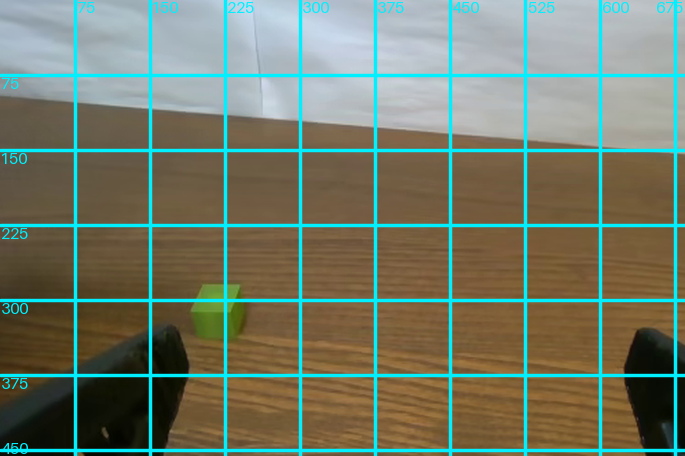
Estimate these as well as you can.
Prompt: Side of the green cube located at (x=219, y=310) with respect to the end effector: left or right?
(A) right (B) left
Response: (B)

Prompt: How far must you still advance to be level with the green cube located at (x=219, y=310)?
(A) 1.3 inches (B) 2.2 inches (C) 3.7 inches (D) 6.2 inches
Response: (D)

